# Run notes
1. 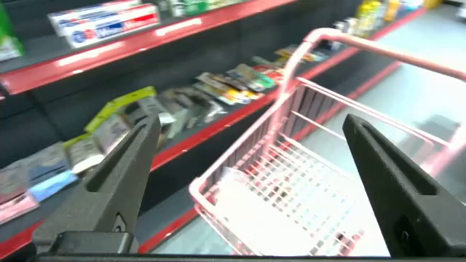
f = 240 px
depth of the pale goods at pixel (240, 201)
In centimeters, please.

44.1 centimetres

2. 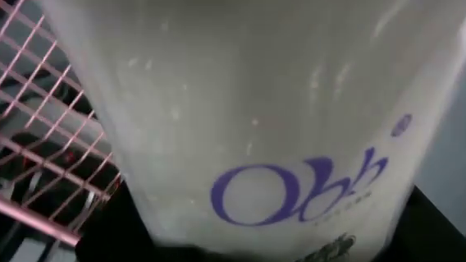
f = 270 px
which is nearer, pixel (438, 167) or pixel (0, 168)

pixel (0, 168)

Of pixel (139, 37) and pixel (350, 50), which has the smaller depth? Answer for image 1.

pixel (139, 37)

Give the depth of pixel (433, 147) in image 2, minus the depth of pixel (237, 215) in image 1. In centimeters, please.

60.4 centimetres

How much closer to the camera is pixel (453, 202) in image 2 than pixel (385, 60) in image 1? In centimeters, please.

70.2 centimetres

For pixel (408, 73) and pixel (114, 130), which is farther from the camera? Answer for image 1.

pixel (408, 73)

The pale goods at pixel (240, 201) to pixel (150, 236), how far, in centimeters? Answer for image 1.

77.8 centimetres

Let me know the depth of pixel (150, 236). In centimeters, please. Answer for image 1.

104.4 centimetres

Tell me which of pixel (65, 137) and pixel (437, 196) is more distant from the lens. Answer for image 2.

pixel (437, 196)

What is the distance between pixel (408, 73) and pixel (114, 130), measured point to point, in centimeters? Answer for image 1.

216.0 centimetres

